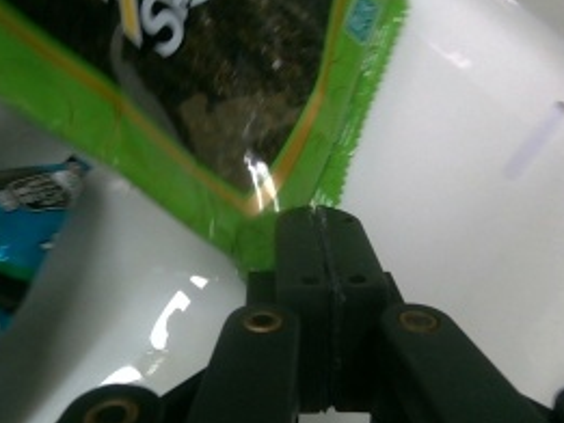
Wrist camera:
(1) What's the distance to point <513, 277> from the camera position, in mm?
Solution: Roughly 125 millimetres.
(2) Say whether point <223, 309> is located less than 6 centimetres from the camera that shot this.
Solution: no
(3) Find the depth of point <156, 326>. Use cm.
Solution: Depth: 10.9 centimetres.
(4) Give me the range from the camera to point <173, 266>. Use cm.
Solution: Roughly 11.4 centimetres.
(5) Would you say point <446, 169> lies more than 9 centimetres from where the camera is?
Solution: yes
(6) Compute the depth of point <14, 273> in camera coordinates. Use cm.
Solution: 7.9 centimetres, roughly.
